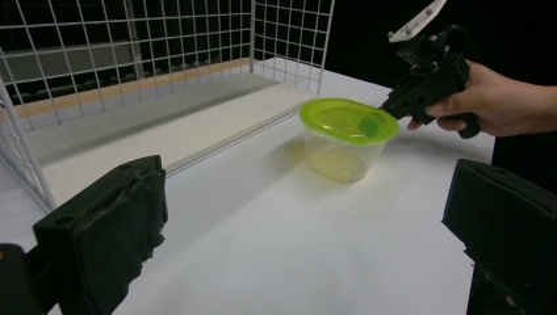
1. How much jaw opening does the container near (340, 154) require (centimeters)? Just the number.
8.6
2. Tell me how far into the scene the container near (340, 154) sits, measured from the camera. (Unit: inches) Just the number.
11.4
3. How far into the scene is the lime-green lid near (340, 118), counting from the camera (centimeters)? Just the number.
33.8
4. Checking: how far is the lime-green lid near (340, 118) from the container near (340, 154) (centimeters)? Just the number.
6.5
